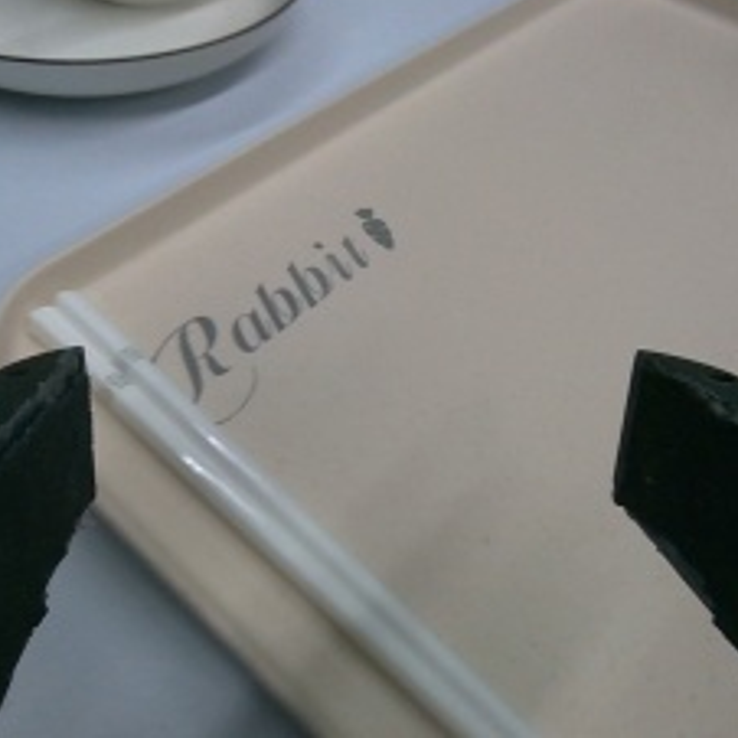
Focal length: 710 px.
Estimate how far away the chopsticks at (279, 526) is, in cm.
17.2
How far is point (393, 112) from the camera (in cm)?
28.2
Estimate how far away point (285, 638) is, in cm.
15.6
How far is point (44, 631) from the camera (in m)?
0.154
